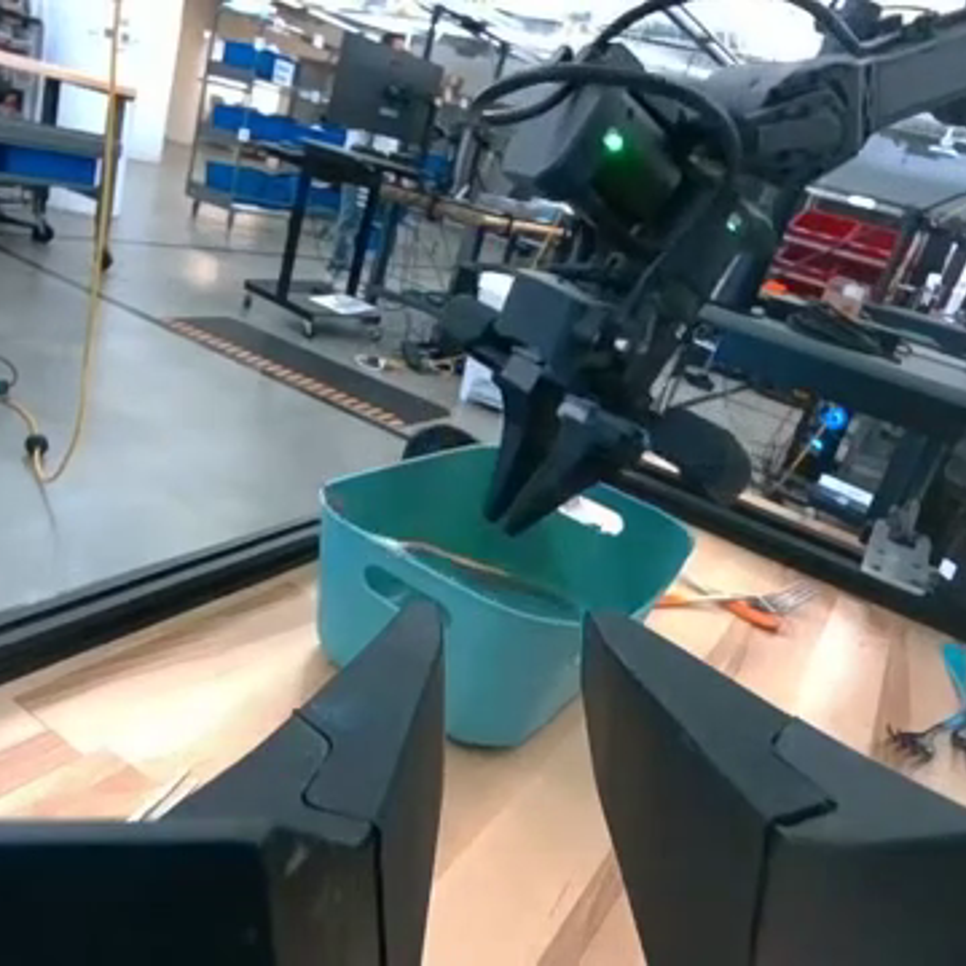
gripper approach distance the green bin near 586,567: 0.396 meters
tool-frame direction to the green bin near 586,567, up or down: down
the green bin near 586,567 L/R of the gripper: right
